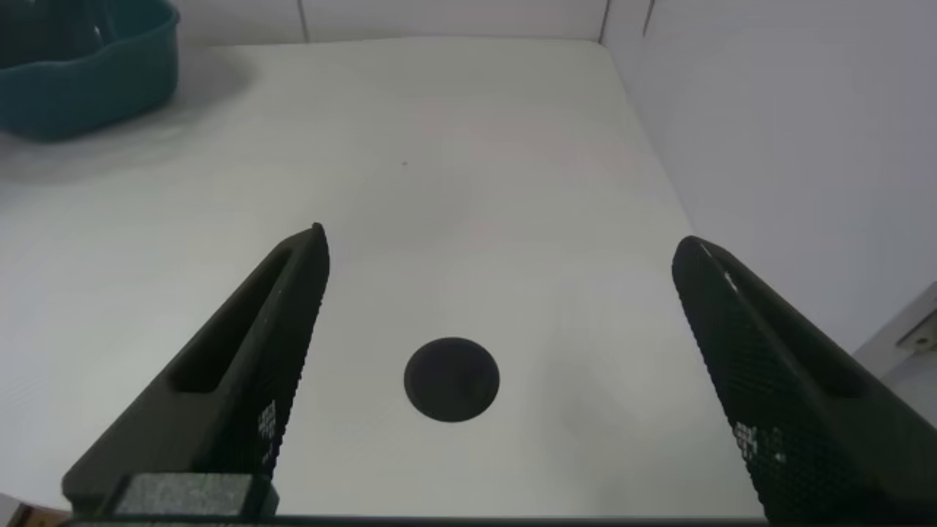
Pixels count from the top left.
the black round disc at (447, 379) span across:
5.7 cm
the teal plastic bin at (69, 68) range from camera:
39.4 cm
